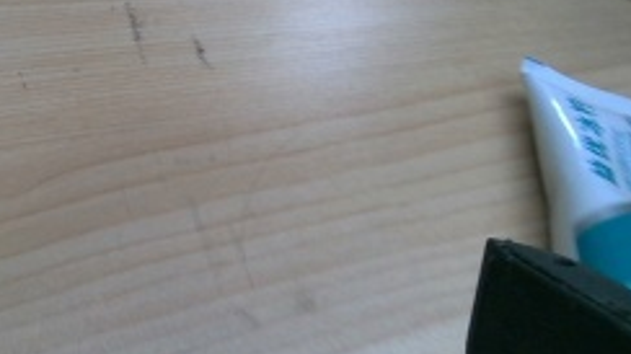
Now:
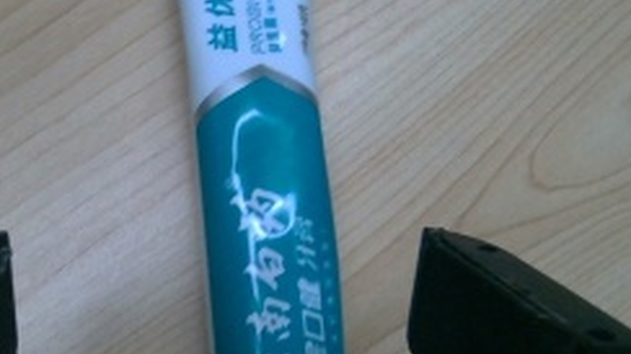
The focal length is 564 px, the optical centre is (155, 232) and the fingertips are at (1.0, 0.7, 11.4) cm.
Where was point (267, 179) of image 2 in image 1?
out of view
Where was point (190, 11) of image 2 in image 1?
[563, 146]
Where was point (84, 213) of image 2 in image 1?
[423, 289]
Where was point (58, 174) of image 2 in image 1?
[399, 248]
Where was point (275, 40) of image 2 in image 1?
out of view
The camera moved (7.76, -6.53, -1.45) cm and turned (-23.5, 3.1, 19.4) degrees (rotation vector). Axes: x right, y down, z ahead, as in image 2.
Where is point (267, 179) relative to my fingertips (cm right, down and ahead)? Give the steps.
In image 1: out of view, so can't triangulate
Estimated depth: about 14.0 cm
Right of the camera = (x - centre x) * depth / focal length = (267 - 155) * 14.0 / 564 = 2.8 cm
Down from the camera = (y - centre y) * depth / focal length = (179 - 232) * 14.0 / 564 = -1.3 cm
From the fingertips = (right, down, depth) - fingertips = (2.8, -1.3, 14.0) - (1.0, 0.7, 11.4) = (1.8, -2.0, 2.6) cm
If I closed now, would that point be between the fingertips? no
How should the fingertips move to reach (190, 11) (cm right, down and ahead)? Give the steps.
In image 1: (563, 146)
Lens distortion: small
Without the rotation = (563, 146) rotated by (23.5, -3.1, -19.4) degrees = (499, -272)
Parallax in x = 499 - 190 = 309 px
Pixels from centre = 499 - 155 = 344 px
Depth = (focal length * move right - pixels from centre * move ahead) / parallax = (564 * 7.76 - 344 * (-1.45)) / 309 = (4376.64 - (-498.8)) / 309 = 4875.44 / 309 = 15.8 cm
Right of the camera = (x - centre x) * depth / focal length = (190 - 155) * 15.8 / 564 = 1.0 cm
Down from the camera = (y - centre y) * depth / focal length = (11 - 232) * 15.8 / 564 = -6.2 cm
From the fingertips = (right, down, depth) - fingertips = (1.0, -6.2, 15.8) - (1.0, 0.7, 11.4) = (0.0, -6.9, 4.4) cm
If I closed now, would that point be between the fingertips? no
